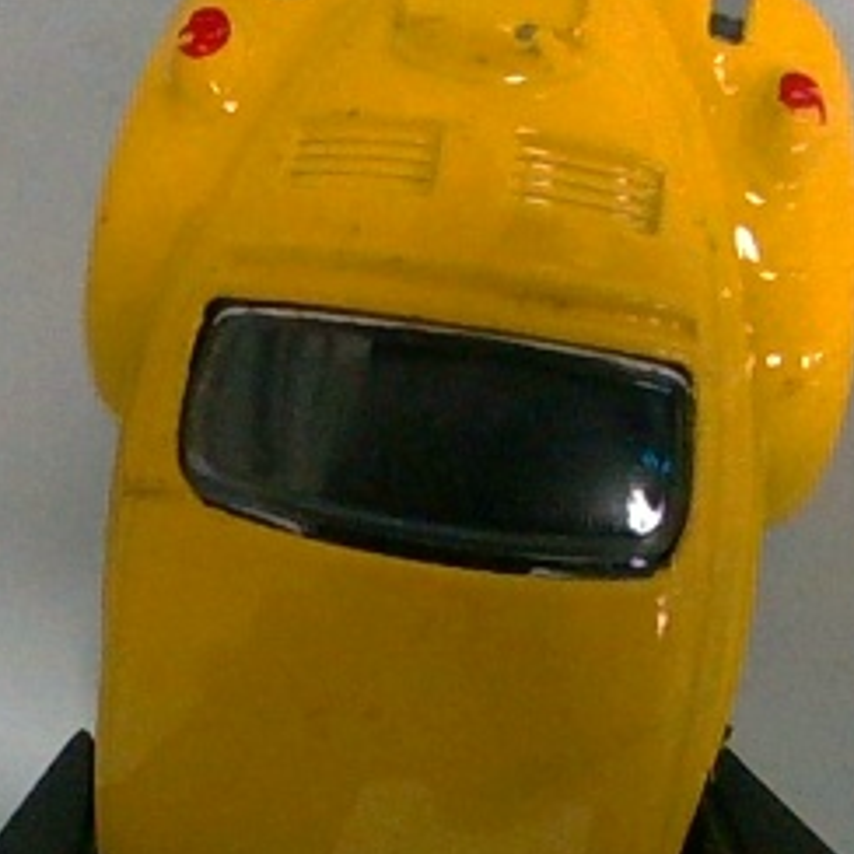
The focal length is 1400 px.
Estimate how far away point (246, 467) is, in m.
0.073
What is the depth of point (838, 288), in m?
0.076
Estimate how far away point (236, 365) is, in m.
0.073
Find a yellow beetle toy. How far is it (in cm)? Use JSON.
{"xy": [432, 743], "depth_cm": 7.5}
